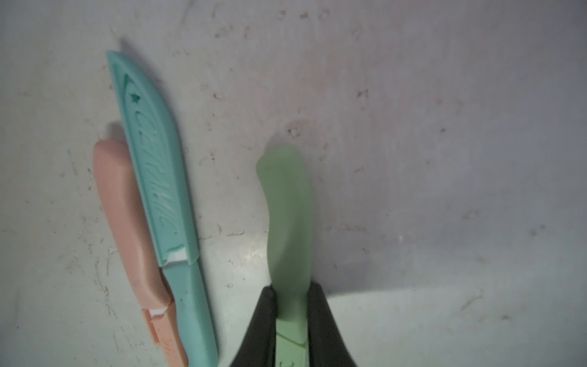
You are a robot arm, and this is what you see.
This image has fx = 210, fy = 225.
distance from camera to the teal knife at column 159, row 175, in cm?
9
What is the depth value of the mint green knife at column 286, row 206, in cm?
8
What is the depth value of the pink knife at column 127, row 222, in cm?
10
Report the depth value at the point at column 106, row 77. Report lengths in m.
0.08
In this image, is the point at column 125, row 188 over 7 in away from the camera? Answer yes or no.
No
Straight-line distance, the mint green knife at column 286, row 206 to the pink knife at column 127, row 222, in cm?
8
